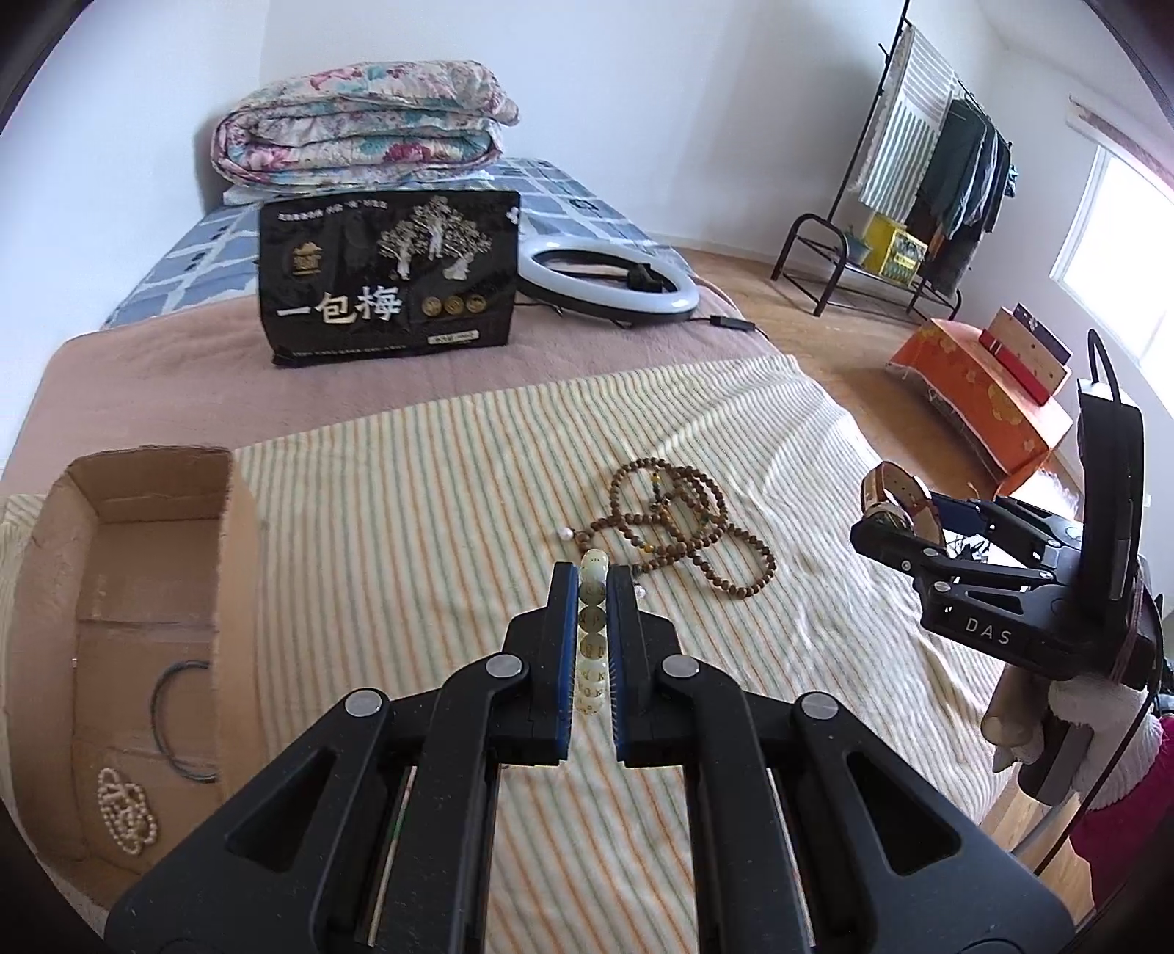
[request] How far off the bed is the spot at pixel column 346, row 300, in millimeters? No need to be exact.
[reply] about 55 mm
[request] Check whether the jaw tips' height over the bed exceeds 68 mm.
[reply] yes
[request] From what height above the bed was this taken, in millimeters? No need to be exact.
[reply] about 236 mm
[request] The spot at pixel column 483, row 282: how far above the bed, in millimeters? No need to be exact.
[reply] about 63 mm
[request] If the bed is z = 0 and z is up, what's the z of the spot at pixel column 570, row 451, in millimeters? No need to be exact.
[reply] about 0 mm
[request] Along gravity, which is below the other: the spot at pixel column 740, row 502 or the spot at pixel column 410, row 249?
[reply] the spot at pixel column 740, row 502
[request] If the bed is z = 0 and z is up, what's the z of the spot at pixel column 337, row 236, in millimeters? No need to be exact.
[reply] about 109 mm
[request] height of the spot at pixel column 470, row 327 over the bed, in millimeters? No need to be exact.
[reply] about 21 mm
